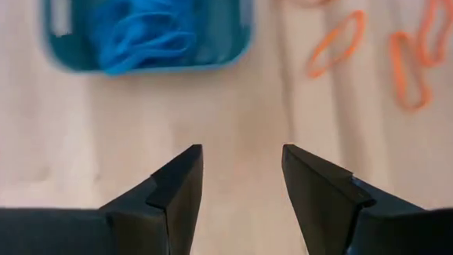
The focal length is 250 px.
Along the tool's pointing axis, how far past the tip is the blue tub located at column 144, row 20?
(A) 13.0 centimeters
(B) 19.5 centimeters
(A)
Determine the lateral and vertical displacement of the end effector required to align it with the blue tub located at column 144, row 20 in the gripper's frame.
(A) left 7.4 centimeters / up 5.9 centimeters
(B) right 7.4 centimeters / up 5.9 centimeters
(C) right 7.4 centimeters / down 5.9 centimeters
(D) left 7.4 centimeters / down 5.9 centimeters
(A)
